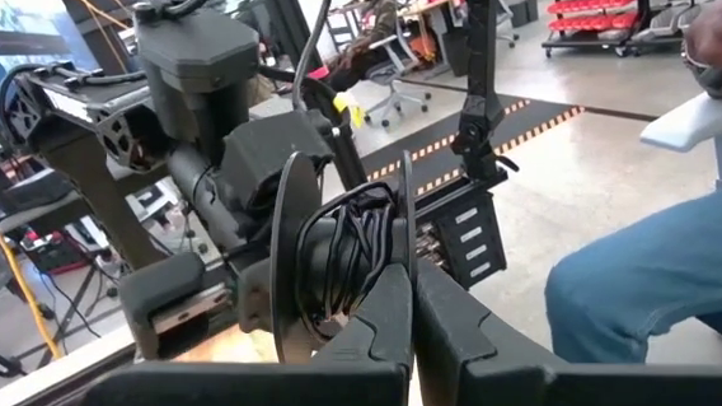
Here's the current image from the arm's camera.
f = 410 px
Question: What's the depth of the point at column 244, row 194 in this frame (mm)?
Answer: 235 millimeters

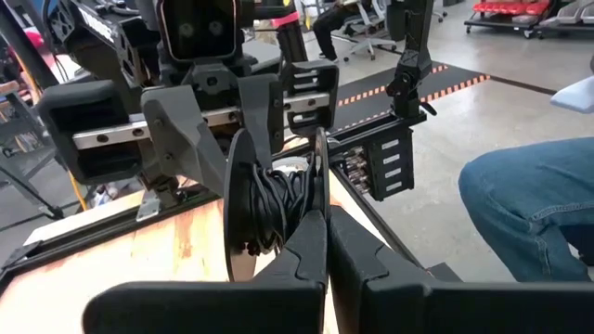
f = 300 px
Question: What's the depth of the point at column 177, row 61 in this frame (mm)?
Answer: 194 millimeters

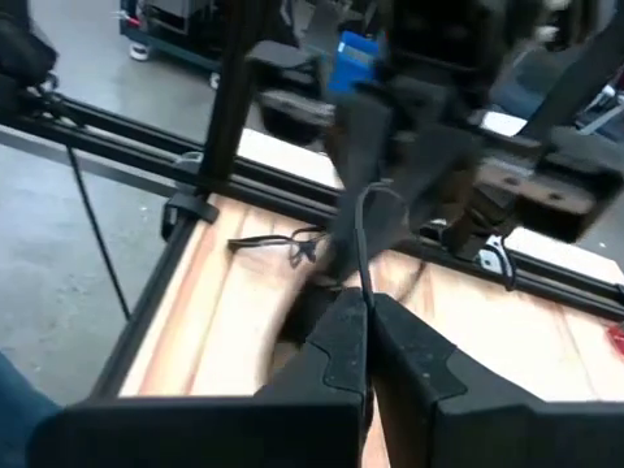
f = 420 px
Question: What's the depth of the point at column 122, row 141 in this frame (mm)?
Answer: 560 millimeters

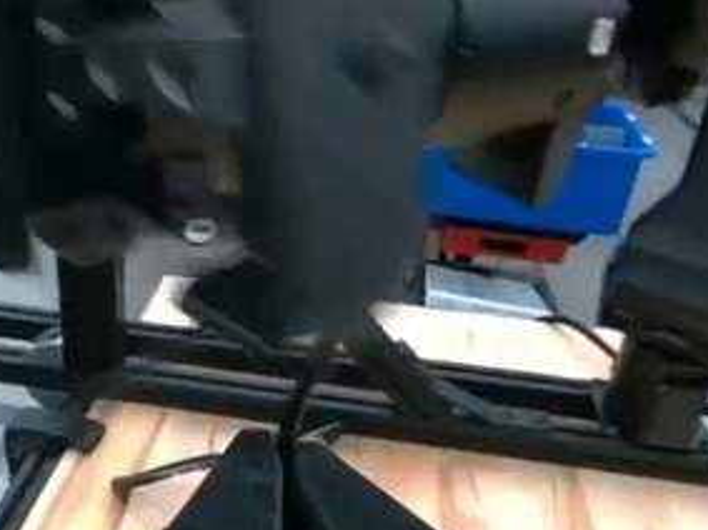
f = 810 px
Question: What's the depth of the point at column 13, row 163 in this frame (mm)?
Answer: 110 millimeters

